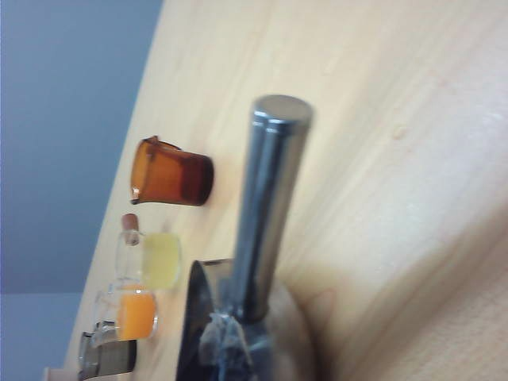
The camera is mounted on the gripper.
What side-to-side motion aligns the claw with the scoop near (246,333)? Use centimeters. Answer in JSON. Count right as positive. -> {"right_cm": 0.3}
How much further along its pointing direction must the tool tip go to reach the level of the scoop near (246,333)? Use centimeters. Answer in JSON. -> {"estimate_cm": 3.9}
